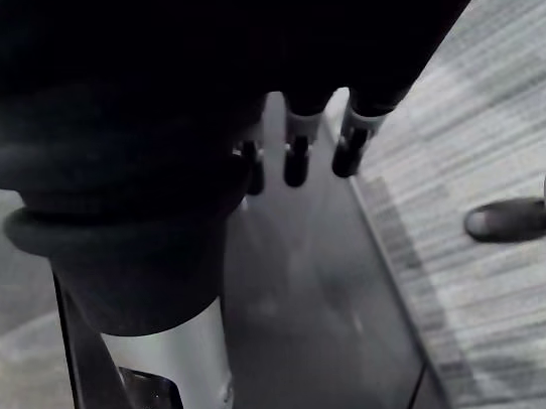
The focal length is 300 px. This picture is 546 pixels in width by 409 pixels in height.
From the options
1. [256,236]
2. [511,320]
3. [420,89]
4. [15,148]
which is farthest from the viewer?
[420,89]

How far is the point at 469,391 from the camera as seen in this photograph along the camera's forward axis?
1.696 ft

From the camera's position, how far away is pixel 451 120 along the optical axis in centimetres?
57.4

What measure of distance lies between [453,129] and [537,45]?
17.4 cm

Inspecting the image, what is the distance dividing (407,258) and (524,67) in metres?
0.38

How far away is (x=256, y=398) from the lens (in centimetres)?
15.1

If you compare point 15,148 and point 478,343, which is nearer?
point 15,148

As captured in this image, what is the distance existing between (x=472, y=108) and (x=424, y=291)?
0.35m

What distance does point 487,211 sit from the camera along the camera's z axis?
20.86 inches

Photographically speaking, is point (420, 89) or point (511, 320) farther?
point (420, 89)

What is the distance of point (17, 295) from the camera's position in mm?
83

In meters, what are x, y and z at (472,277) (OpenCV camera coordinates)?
(0.351, 0.128, 0.532)

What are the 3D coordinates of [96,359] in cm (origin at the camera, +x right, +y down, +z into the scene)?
(-5.0, 4.4, 8.5)

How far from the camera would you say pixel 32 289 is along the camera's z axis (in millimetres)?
85

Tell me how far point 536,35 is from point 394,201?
1.162ft

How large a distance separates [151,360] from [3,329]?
4.5 cm

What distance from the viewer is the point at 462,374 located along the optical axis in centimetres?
52.5

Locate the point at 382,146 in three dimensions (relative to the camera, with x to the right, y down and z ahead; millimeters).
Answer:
(229, -121, 642)

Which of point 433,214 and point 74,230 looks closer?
point 74,230

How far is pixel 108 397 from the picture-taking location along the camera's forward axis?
0.277 ft

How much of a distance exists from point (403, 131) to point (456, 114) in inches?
3.69

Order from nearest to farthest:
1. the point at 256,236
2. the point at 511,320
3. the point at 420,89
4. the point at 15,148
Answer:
the point at 15,148 < the point at 256,236 < the point at 511,320 < the point at 420,89

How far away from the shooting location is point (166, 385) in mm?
71
